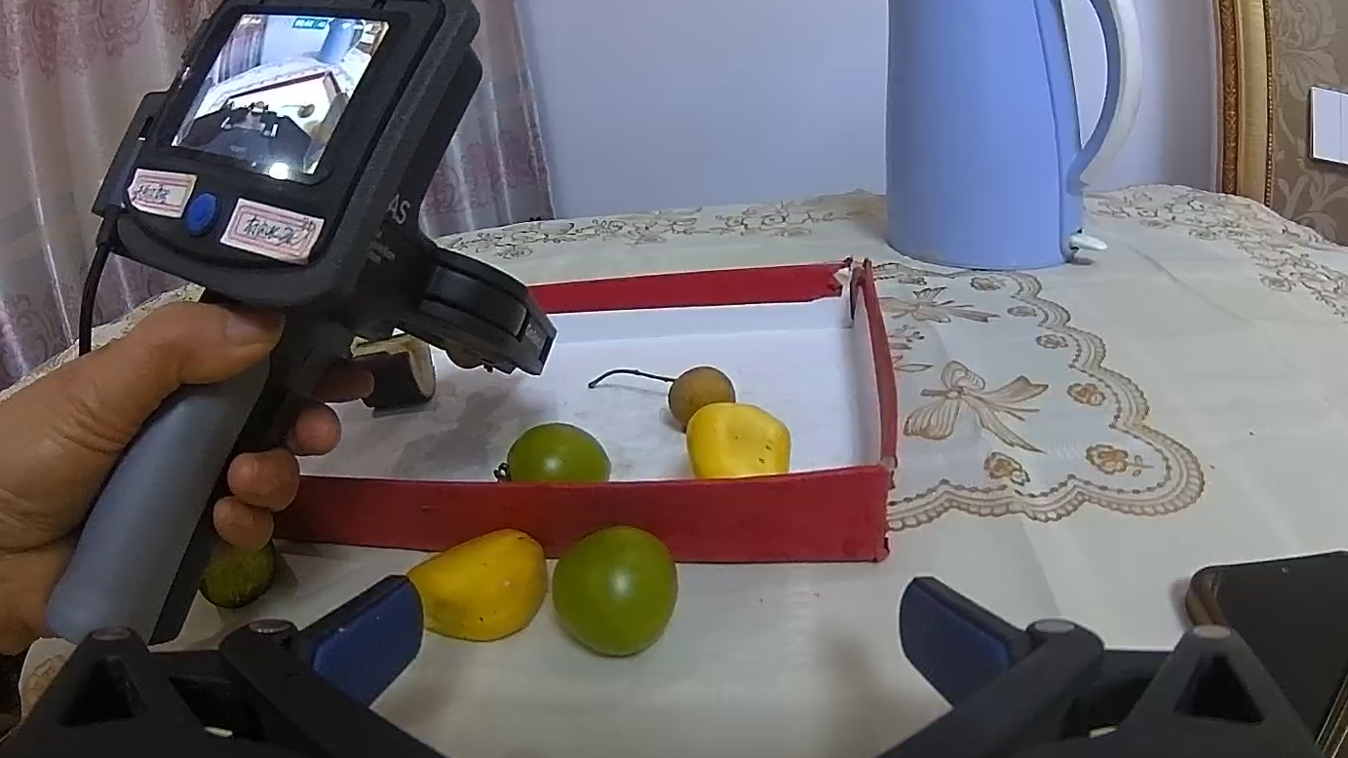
- Is the green fruit located at column 615, row 586 too wide to fit between gripper fingers that open to 8cm? (Y/N)
= N
- In the wrist camera image, does the blue kettle need to be moved right or left to be at the green fruit located at column 615, row 586?
= left
- with the blue kettle as reference, is the green fruit located at column 615, row 586 up or down in the image
= down
- To be placed on the blue kettle, does the yellow fruit located at column 485, row 586 have to go down or up in the frame?
= up
- If a person carried the green fruit located at column 615, row 586 to the blue kettle, would they be moving it farther from the camera or closer to the camera?
= farther
